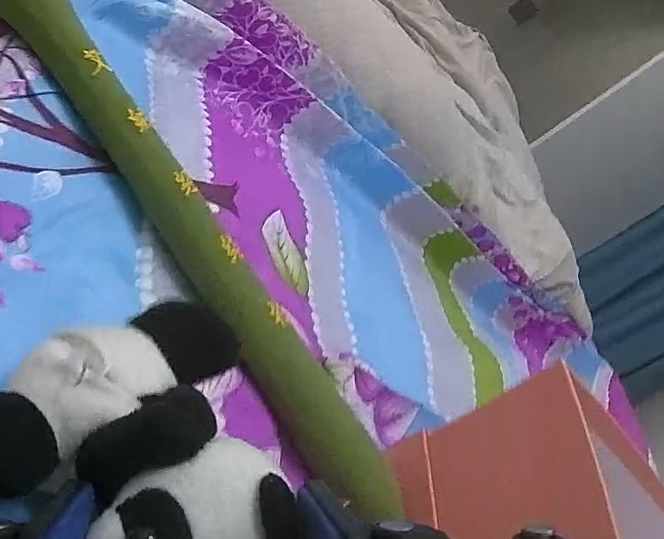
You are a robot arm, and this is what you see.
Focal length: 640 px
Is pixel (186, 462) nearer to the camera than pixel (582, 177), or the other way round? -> pixel (186, 462)
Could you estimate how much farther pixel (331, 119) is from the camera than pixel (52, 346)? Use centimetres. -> 30.2 centimetres
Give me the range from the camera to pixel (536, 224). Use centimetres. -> 82.9 centimetres
